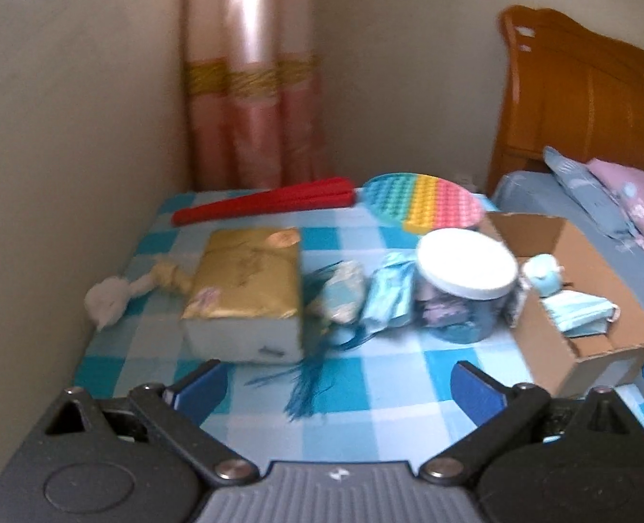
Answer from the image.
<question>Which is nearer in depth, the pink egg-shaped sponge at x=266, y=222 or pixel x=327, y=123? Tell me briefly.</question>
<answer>The camera can't see the pink egg-shaped sponge from here.</answer>
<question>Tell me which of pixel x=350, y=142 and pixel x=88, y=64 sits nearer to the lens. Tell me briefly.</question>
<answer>Measured from the camera, the closer of pixel x=350, y=142 and pixel x=88, y=64 is pixel x=88, y=64.</answer>
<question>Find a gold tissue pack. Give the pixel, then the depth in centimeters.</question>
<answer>x=247, y=284, 29 cm</answer>
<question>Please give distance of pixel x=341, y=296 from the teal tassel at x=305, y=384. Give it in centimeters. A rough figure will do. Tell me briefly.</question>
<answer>The distance separating pixel x=341, y=296 and the teal tassel at x=305, y=384 is roughly 10 cm.</answer>
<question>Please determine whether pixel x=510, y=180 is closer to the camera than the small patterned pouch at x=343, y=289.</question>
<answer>No.</answer>
